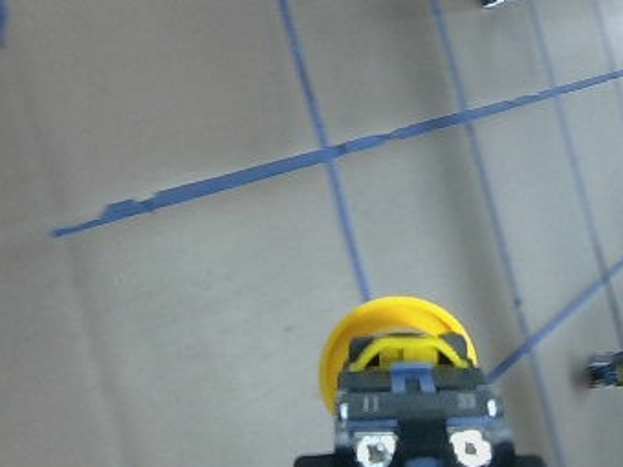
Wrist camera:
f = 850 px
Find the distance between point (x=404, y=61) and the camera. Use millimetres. 776
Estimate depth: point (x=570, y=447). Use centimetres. 88.2
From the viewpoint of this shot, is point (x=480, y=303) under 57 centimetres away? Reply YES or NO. NO
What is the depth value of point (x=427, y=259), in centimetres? 74.5
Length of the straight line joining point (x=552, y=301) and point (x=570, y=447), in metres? 0.154
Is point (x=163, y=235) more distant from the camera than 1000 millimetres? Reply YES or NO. NO
